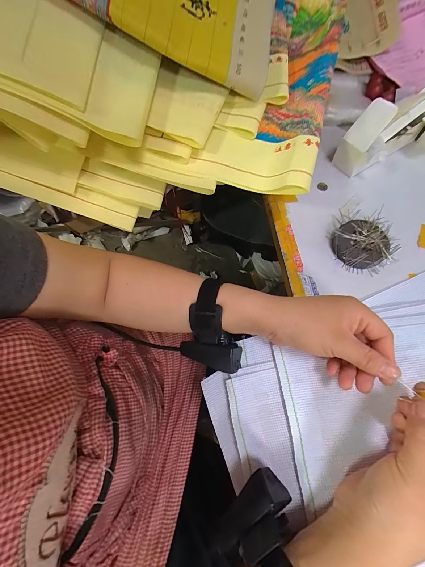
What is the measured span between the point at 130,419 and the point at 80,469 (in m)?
0.066

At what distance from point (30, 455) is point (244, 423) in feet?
0.633

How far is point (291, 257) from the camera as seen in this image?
335 mm

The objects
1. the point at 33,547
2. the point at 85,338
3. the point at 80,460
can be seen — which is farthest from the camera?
the point at 85,338

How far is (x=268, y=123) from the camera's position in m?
0.316

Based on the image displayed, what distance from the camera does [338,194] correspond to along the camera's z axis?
37.3 centimetres

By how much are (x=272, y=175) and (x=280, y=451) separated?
0.999 feet

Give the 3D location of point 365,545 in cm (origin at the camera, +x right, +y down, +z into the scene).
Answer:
(10.6, 18.2, 17.2)

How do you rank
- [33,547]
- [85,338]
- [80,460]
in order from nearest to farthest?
[33,547] < [80,460] < [85,338]

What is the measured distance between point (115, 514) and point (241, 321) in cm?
27.0

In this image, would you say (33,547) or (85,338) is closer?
(33,547)

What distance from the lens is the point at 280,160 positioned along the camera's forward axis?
0.990ft

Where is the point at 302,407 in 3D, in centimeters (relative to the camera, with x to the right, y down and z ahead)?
(9.3, 12.8, 25.5)

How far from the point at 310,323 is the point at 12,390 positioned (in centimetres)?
23.4

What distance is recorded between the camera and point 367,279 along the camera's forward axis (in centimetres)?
32.1

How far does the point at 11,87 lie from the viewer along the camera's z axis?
0.709ft

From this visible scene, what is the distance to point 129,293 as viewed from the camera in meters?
0.275

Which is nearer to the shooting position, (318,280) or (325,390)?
(325,390)

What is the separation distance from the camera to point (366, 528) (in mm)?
176

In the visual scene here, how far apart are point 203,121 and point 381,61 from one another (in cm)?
39.8

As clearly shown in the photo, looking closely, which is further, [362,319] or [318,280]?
[318,280]

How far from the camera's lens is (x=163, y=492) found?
1.111 feet

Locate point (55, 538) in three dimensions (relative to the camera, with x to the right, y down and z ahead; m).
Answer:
(-0.118, 0.191, 0.186)
